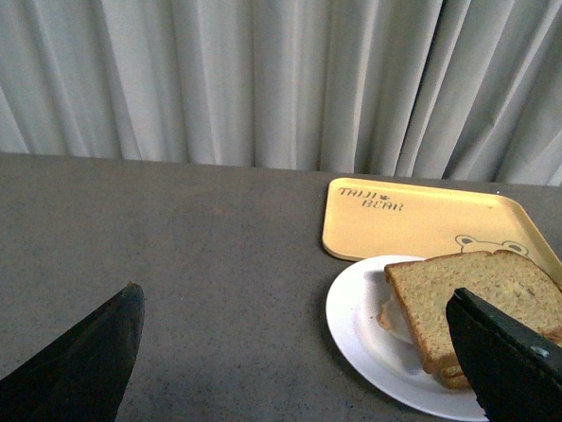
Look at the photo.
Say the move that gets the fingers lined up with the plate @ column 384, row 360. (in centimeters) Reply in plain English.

Just 11 cm right and 23 cm down.

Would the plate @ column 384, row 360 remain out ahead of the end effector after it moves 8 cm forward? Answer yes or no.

yes

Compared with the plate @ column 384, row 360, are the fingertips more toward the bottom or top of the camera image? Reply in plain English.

The fingertips are closer to the top edge than the plate @ column 384, row 360.

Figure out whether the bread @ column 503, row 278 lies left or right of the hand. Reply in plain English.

From what I can see, right.

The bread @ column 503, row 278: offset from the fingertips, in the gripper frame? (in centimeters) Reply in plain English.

Shift 23 cm right, 16 cm down and 21 cm forward.

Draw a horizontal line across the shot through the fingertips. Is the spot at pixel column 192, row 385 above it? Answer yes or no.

No.

